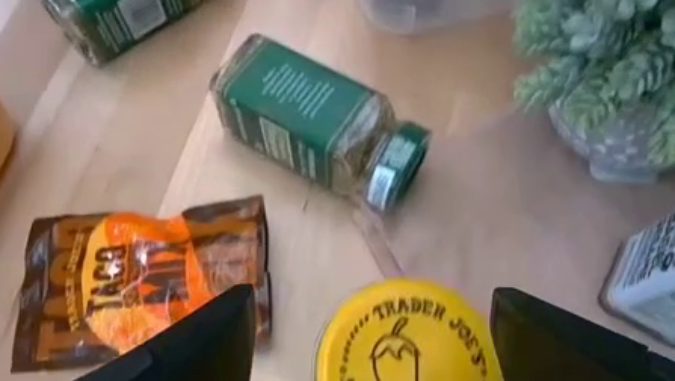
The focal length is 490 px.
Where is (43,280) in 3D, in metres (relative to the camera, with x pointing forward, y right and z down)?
(0.234, -0.147, 0.045)

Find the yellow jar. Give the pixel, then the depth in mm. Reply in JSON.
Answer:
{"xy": [411, 374], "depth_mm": 121}

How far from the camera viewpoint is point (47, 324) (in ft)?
0.736

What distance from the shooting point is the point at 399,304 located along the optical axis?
128 millimetres

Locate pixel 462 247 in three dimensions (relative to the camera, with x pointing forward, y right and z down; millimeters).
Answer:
(253, 64, 29)

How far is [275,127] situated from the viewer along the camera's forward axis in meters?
0.239

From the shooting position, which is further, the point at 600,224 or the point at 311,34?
the point at 311,34

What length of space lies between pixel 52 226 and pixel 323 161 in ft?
0.480

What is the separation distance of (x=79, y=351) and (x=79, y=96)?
0.151m

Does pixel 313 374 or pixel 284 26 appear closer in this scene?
pixel 313 374

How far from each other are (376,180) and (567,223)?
11.0cm

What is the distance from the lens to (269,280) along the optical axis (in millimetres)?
237

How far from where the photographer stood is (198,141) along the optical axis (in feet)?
0.909

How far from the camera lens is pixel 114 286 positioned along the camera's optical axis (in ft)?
0.743

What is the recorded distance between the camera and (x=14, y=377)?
21.6cm

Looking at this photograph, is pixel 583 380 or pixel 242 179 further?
pixel 242 179

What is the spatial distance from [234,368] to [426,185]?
19.6cm

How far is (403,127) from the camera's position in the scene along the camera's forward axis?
9.31 inches
